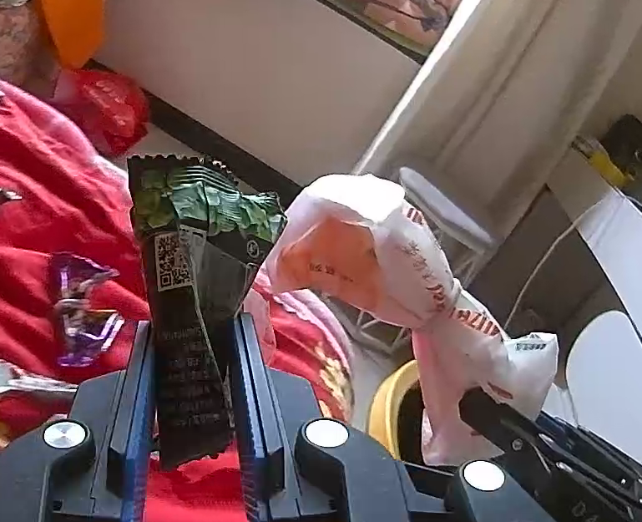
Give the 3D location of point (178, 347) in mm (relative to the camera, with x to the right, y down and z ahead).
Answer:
(-31, 19, 109)

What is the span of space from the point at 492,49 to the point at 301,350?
3.793ft

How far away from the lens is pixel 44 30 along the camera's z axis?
3.992 feet

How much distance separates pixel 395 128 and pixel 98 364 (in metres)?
1.129

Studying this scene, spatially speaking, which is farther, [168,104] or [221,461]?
[168,104]

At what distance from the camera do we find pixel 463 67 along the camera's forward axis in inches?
49.28

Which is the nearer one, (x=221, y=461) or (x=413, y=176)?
(x=221, y=461)

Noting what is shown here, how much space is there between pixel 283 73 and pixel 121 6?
0.589m

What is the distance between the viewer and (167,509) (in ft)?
0.795

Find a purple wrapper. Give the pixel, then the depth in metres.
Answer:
[82,310], 0.284 metres

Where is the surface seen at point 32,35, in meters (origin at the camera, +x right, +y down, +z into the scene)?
(-0.790, -0.641, 1.181)

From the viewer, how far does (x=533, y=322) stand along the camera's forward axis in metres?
1.416

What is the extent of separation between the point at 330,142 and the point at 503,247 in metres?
0.645

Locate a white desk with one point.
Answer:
(637, 261)

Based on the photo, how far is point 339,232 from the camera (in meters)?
0.202

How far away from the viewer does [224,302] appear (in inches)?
4.65

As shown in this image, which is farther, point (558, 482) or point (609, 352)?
point (609, 352)

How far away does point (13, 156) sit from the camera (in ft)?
1.170

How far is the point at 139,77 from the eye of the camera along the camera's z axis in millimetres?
1561
